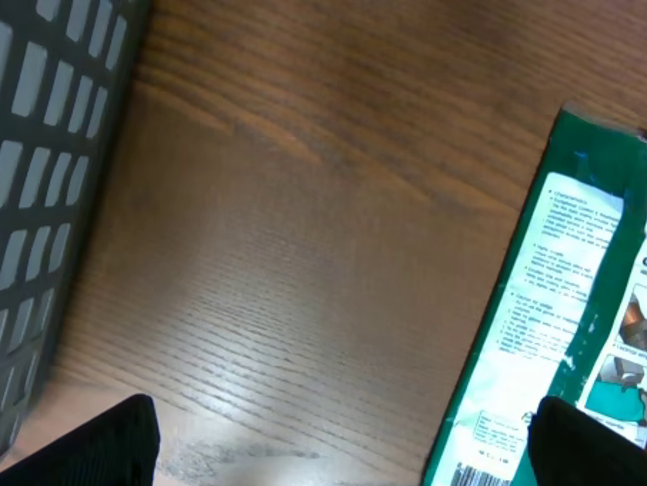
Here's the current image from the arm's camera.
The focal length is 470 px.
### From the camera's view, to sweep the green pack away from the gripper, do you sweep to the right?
Yes

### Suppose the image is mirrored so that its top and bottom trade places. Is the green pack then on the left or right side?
Right

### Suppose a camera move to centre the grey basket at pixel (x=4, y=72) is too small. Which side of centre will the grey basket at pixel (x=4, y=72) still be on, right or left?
Left

